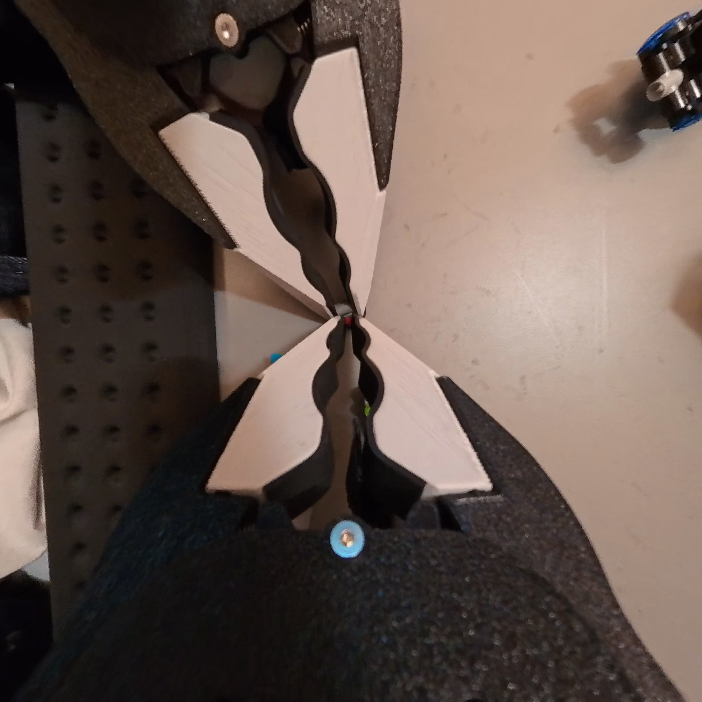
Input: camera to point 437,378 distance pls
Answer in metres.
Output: Roughly 0.094m from the viewpoint.
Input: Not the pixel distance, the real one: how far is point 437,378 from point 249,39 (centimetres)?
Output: I'd say 11.5cm.
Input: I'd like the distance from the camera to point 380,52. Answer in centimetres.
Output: Its depth is about 8.6cm.
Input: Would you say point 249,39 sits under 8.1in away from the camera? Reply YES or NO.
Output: YES
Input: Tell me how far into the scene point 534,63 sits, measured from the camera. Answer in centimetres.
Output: 15.2cm from the camera.
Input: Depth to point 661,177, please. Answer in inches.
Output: Maybe 5.9in.
